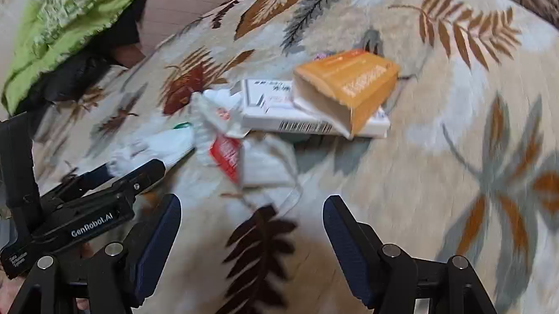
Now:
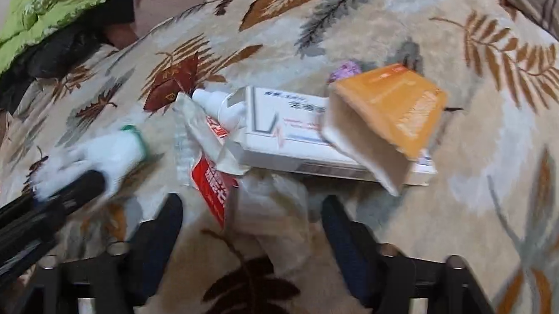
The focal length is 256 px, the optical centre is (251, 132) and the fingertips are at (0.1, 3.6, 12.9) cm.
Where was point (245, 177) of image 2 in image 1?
[246, 139]
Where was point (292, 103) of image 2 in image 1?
[274, 87]
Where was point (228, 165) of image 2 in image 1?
[233, 132]
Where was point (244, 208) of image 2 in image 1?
[248, 163]
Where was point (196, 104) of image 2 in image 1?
[207, 99]
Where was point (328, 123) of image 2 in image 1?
[296, 95]
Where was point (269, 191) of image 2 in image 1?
[265, 148]
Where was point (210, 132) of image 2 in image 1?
[219, 117]
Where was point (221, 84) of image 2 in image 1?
[224, 84]
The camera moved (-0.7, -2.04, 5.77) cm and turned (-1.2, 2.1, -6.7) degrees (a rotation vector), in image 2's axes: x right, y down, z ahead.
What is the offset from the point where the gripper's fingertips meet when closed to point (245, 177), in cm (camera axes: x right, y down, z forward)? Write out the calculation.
Same point in image 1: (246, 139)
Lens distortion: small
With the camera's turn undone = (246, 139) rotated by (1.2, -2.1, 6.7) degrees = (236, 132)
Disparity in y = 132 - 177 = -45 px
Pixels from centre = 132 - 132 = 0 px
Depth = (focal length * move down - pixels from centre * move ahead) / disparity = (256 * (-2.04) - 0 * 5.77) / (-45) = (-522.24 - 0) / (-45) = -522.24 / (-45) = 11.6 cm
Right of the camera = (x - centre x) * depth / focal length = (245 - 251) * 11.6 / 256 = -0.3 cm
Down from the camera = (y - centre y) * depth / focal length = (177 - 132) * 11.6 / 256 = 2.0 cm
From the fingertips = (right, down, depth) - fingertips = (-0.3, 2.0, 11.6) - (0.1, 3.6, 12.9) = (-0.4, -1.6, -1.3) cm
Between the fingers? no
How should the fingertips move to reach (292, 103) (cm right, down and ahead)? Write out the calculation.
Same point in image 1: (274, 87)
Lens distortion: small
With the camera's turn undone = (274, 87) rotated by (1.2, -2.1, 6.7) degrees = (270, 84)
Disparity in x = 270 - 292 = -22 px
Pixels from centre = 270 - 251 = 19 px
Depth = (focal length * move right - pixels from centre * move ahead) / disparity = (256 * (-0.7) - 19 * 5.77) / (-22) = (-179.2 - 109.63) / (-22) = -288.83 / (-22) = 13.1 cm
Right of the camera = (x - centre x) * depth / focal length = (292 - 251) * 13.1 / 256 = 2.1 cm
Down from the camera = (y - centre y) * depth / focal length = (103 - 132) * 13.1 / 256 = -1.5 cm
From the fingertips = (right, down, depth) - fingertips = (2.1, -1.5, 13.1) - (0.1, 3.6, 12.9) = (2.0, -5.1, 0.2) cm
Between the fingers? no
